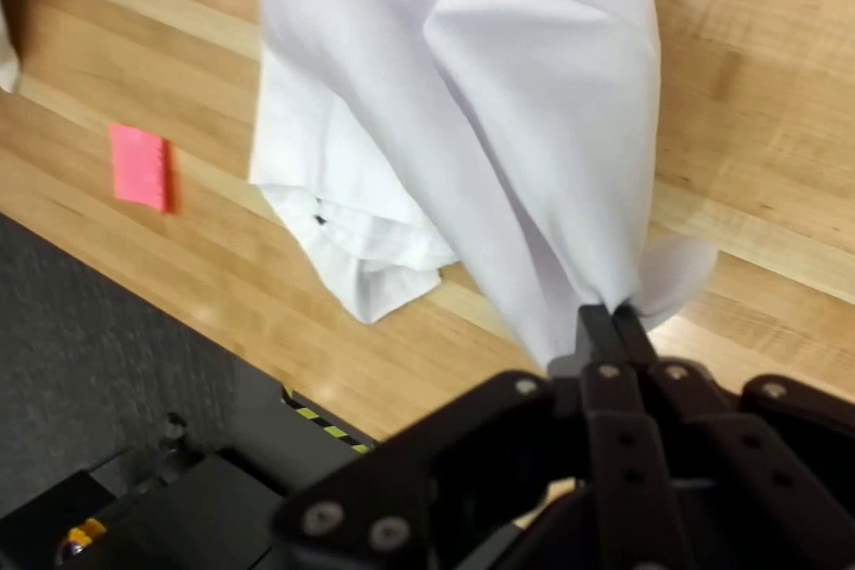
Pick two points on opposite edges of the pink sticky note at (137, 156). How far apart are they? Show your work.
Real span ≈ 7.2 cm
Endpoints: (136, 129), (140, 202)
Apparent span = √((140 - 136)² + (202 - 129)²) = 73 px
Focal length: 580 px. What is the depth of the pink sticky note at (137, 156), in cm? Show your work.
Depth = focal length × real span / apparent span = 580 × 7.2 / 73 = 57.2 cm
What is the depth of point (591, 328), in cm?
15.1
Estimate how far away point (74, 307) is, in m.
2.367
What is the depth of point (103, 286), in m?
2.207
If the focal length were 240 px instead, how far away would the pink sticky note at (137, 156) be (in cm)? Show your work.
Depth = focal length × real span / apparent span = 240 × 7.2 / 73 = 23.7 cm
